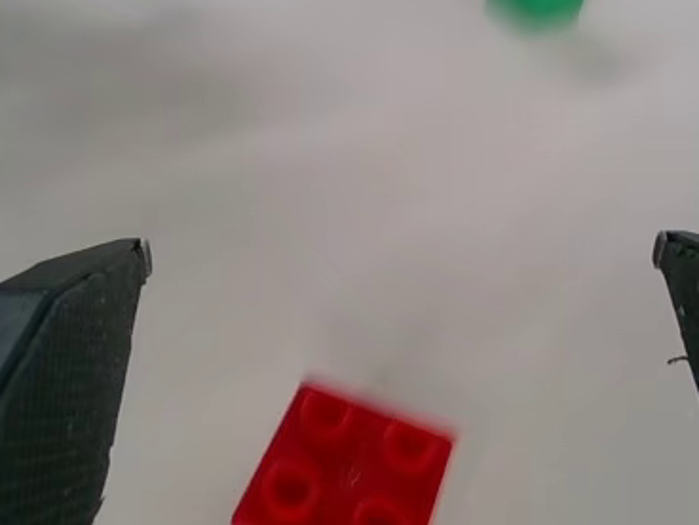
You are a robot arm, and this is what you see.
Measured in 3D, the distance from the red cube near (342, 510) to the spot at (673, 269) is 7.1 centimeters.
From the spot at (84, 383) to the spot at (88, 265) it is 1.4 centimeters.
The camera is separated from the spot at (88, 265) by 8.7 centimeters.
